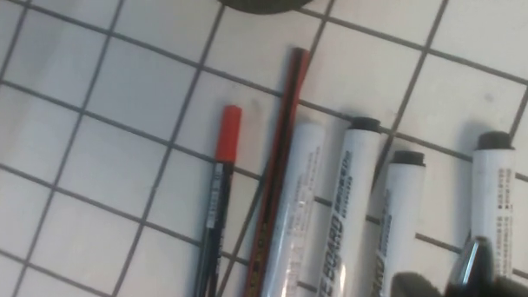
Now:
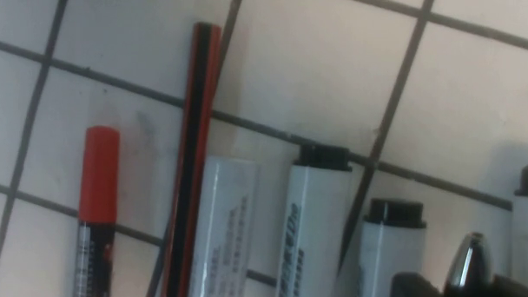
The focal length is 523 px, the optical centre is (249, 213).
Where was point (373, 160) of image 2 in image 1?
[393, 131]
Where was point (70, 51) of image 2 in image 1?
[215, 62]
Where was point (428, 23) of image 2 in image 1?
[428, 54]
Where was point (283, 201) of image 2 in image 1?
[337, 155]
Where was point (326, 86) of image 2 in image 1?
[367, 87]
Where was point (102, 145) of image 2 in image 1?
[233, 115]
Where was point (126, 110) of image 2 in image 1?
[245, 97]
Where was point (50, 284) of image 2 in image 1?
[189, 202]
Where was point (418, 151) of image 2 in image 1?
[420, 128]
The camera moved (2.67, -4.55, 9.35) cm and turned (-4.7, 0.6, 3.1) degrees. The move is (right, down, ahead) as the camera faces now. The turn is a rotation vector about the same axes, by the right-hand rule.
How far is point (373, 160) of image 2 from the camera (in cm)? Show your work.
Match in image 1: (393, 131)
Lens distortion: small
With the camera's turn undone = (393, 131) rotated by (4.7, -0.6, -3.1) degrees = (384, 79)
Parallax in y = 79 - 160 = -81 px
Pixels from centre = 79 - 213 = -134 px
Depth = (focal length · move down - pixels from centre · move ahead) / parallax = (523 · (-4.55) - (-134) · 9.35) / (-81) = (-2379.65 - (-1252.9)) / (-81) = -1126.75 / (-81) = 13.9 cm
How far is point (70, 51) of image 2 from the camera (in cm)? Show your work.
Match in image 1: (215, 62)
Lens distortion: small
With the camera's turn undone = (215, 62) rotated by (4.7, -0.6, -3.1) degrees = (199, 16)
Parallax in x = 199 - 70 = 129 px
Pixels from centre = 199 - 249 = -50 px
Depth = (focal length · move right - pixels from centre · move ahead) / parallax = (523 · 2.67 - (-50) · 9.35) / 129 = (1396.41 - (-467.5)) / 129 = 1863.91 / 129 = 14.4 cm
